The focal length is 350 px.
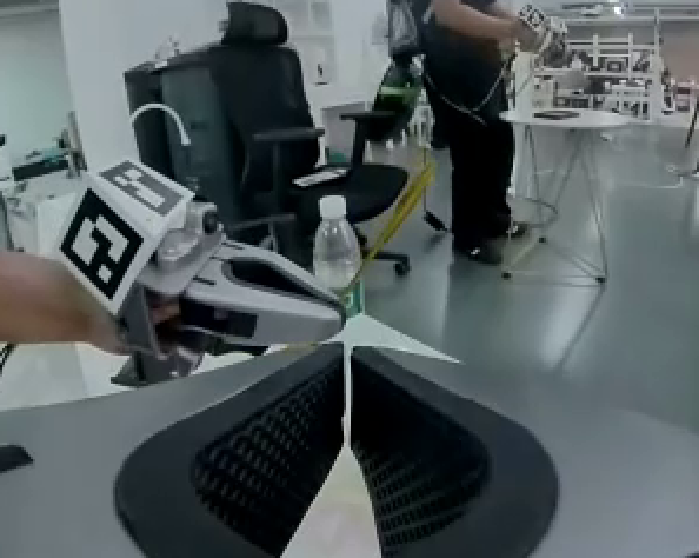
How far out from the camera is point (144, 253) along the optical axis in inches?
7.56

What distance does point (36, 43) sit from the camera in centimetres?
268.9

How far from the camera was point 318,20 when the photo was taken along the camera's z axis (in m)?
2.553

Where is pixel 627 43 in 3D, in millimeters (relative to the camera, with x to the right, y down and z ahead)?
(4063, -3044, 3510)

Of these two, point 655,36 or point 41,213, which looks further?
point 655,36

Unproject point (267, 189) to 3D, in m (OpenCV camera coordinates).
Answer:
(-0.302, -0.315, 1.241)

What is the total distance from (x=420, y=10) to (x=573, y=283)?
1250mm

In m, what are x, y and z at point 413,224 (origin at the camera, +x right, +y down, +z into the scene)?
(0.361, -0.297, 1.982)

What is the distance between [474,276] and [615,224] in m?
1.007

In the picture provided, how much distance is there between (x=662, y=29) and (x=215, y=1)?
5737 mm

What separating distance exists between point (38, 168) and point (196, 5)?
163.0 centimetres

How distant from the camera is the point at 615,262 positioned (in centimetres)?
144.2

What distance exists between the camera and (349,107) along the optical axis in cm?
302.9

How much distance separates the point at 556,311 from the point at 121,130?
203.8 cm

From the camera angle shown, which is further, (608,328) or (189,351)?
(608,328)

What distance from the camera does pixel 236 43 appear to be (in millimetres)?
1087

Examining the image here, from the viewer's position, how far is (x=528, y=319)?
1.252m

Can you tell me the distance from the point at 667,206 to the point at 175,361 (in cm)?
266.9

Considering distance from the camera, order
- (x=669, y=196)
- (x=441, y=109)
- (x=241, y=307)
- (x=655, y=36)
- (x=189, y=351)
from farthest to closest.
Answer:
(x=655, y=36) → (x=669, y=196) → (x=441, y=109) → (x=189, y=351) → (x=241, y=307)

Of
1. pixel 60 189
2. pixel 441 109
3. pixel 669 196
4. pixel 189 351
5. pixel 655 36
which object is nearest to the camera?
pixel 189 351

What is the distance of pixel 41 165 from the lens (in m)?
1.874

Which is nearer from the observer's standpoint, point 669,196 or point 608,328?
point 608,328

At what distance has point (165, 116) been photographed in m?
1.530
